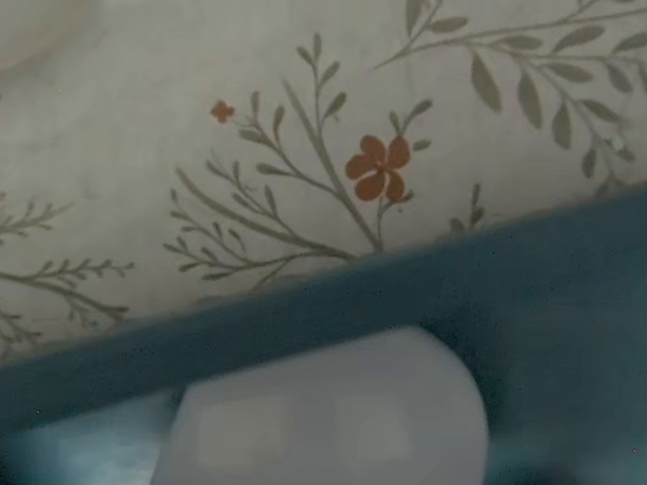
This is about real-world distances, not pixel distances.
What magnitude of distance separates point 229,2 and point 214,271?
0.05 m

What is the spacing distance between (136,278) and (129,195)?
16mm

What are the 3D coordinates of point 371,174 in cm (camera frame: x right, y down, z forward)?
(1.0, -1.3, 11.3)

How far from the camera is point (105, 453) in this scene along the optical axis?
12.1cm

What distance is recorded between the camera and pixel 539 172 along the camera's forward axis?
4.42 inches

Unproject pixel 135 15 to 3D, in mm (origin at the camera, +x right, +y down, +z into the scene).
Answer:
(-36, -41, 110)

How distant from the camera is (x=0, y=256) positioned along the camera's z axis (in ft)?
0.39

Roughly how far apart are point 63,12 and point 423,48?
0.221ft

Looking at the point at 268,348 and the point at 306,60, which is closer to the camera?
the point at 268,348

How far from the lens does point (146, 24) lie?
4.35 inches

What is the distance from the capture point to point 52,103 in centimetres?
11.3

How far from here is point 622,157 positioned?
0.366ft

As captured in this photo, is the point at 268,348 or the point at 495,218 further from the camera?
the point at 495,218

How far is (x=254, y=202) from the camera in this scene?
115mm

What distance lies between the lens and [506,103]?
11.1cm

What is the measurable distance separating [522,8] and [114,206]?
88 mm

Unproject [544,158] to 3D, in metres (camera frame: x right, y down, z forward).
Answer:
(0.044, -0.016, 0.112)

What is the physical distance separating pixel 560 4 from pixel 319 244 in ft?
0.21

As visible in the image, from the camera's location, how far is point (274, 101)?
11.2 centimetres

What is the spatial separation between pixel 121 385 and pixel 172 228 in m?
0.07
